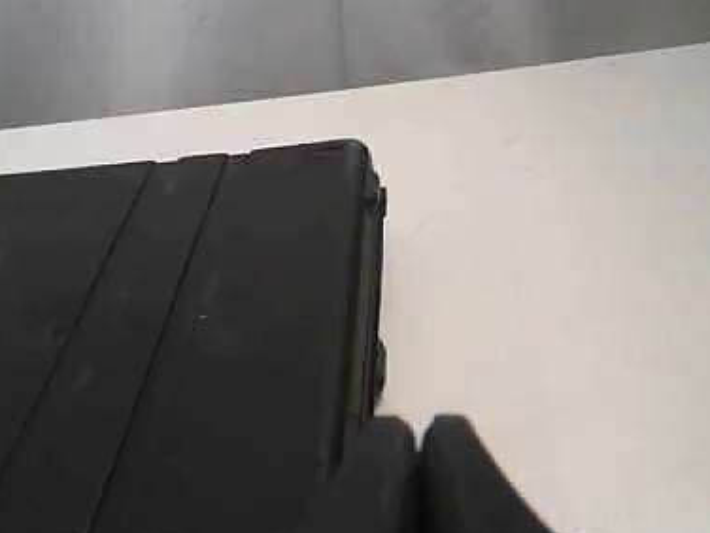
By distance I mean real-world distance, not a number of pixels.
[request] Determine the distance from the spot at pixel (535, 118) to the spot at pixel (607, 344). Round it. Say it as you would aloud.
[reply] Nine inches.
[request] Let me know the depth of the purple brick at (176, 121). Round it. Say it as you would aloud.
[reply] Not found.
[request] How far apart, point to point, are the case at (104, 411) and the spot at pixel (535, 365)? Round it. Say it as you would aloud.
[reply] Seven inches.
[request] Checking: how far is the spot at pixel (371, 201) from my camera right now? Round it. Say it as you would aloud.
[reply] Seventeen inches.
